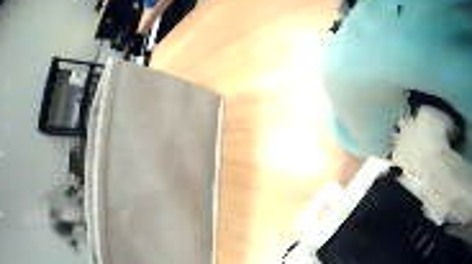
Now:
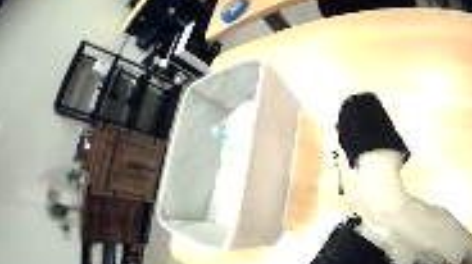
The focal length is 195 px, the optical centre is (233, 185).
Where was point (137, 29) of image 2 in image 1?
[107, 32]
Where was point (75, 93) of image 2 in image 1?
[59, 109]
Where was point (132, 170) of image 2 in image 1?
hidden
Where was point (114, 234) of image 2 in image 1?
hidden
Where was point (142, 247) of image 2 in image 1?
hidden
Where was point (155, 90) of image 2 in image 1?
hidden
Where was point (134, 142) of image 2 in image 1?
hidden
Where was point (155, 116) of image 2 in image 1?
hidden
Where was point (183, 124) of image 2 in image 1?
[93, 155]
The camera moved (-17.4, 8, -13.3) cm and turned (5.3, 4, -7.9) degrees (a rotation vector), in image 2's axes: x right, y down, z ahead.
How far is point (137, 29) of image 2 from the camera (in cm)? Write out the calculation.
Same point in image 1: (107, 32)
Lens distortion: too large to triangulate
Depth by eye ≈ 189.7 cm
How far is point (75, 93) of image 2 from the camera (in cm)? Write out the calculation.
Same point in image 1: (59, 109)
Lens distortion: too large to triangulate
Depth by eye ≈ 181.2 cm
